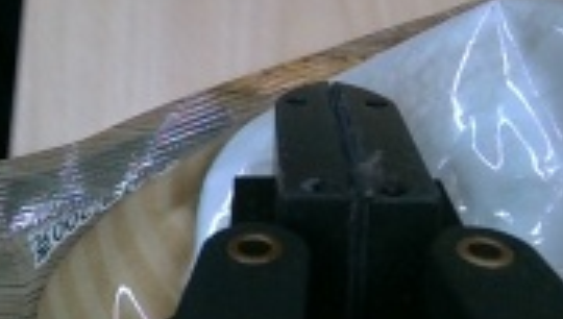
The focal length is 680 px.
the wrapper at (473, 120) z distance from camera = 12.0 centimetres
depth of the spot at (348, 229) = 7.8 centimetres
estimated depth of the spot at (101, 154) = 12.8 centimetres
